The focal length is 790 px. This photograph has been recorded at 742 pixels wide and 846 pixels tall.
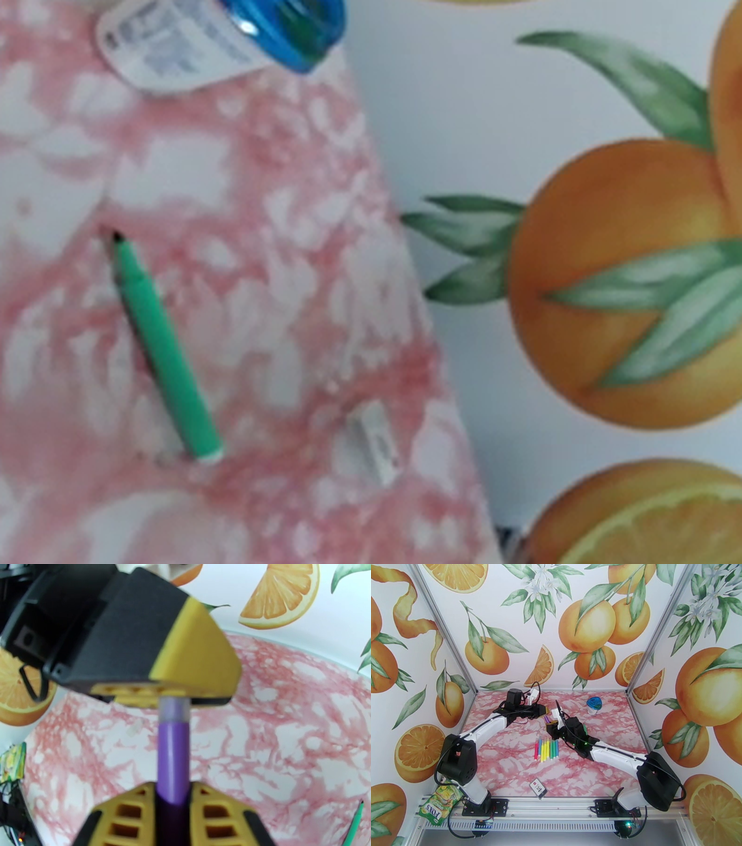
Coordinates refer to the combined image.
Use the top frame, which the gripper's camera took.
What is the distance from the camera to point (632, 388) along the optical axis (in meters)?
0.693

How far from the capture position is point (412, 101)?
2.314 ft

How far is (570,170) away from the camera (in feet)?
2.194

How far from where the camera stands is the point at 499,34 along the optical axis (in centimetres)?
66.0

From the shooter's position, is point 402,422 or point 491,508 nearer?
point 402,422

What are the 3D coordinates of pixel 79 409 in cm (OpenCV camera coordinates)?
(-12.7, 5.5, 32.9)

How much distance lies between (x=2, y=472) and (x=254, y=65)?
22.8 centimetres

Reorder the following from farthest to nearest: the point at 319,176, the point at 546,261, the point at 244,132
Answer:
1. the point at 546,261
2. the point at 319,176
3. the point at 244,132

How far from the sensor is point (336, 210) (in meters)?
0.579

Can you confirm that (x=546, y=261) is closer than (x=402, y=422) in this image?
No

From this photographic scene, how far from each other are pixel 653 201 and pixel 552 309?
13.6 centimetres

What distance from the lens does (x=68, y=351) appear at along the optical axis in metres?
0.330

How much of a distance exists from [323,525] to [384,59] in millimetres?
421

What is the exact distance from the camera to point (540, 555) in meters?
0.770

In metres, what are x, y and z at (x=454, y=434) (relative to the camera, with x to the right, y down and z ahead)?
(0.072, 0.130, 0.680)

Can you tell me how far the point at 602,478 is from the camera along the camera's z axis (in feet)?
2.381

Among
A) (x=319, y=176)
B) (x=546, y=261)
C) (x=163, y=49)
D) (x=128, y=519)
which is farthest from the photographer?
(x=546, y=261)

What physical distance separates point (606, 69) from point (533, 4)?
83mm

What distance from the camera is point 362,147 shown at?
0.644 meters

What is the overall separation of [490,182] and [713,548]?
417mm

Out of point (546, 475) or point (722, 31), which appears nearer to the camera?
point (722, 31)

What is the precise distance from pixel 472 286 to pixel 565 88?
20.0cm

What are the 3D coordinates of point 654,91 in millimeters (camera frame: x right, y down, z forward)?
(238, -162, 622)
